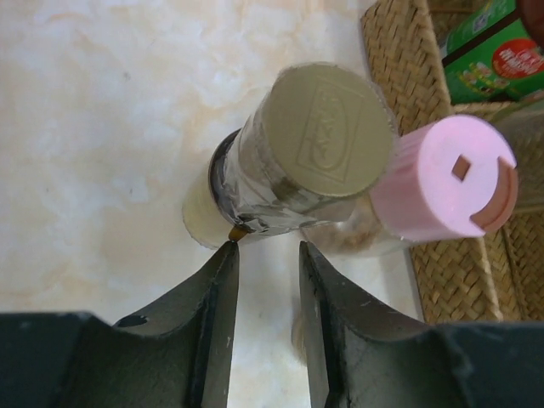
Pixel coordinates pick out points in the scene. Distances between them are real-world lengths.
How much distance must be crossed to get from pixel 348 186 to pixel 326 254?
0.509ft

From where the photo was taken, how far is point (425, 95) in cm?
21.0

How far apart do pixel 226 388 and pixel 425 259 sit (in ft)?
0.531

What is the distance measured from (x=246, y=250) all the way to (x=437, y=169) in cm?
12.0

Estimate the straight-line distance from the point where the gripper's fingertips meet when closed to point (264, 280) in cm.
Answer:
7.5

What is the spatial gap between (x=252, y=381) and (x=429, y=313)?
11.8 cm

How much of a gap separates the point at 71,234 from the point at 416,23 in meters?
0.223

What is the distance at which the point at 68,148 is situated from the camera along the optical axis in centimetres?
19.9

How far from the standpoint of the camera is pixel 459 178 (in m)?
0.136

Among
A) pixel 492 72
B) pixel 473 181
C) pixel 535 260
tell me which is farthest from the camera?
pixel 535 260

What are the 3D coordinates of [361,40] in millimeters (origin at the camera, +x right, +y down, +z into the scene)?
(64, -117, 262)

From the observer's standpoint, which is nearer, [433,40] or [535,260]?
[433,40]

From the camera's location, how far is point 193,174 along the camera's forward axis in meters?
0.216

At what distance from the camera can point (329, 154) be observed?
0.274ft

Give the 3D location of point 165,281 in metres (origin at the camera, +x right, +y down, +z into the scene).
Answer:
(-0.059, 0.043, 0.203)

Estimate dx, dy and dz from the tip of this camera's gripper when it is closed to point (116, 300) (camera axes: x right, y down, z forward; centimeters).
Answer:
(-8.2, 3.2, 4.6)

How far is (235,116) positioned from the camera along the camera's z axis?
0.228 meters

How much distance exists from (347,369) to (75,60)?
0.220m

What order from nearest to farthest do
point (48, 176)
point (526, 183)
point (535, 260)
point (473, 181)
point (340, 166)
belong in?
point (340, 166)
point (473, 181)
point (526, 183)
point (48, 176)
point (535, 260)

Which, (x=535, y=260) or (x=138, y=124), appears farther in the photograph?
(x=535, y=260)

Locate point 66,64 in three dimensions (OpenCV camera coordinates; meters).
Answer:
(-0.116, -0.079, 0.204)

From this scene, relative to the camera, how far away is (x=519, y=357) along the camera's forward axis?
32 millimetres

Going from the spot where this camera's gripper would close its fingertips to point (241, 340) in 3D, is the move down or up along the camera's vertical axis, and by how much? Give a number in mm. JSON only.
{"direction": "down", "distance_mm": 59}

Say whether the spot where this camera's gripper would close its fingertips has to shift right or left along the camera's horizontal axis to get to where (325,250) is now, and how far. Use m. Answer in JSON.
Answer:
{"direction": "right", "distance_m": 0.035}

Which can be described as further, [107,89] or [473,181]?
[107,89]

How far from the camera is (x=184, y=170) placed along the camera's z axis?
21.5 centimetres

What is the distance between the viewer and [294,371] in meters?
0.217
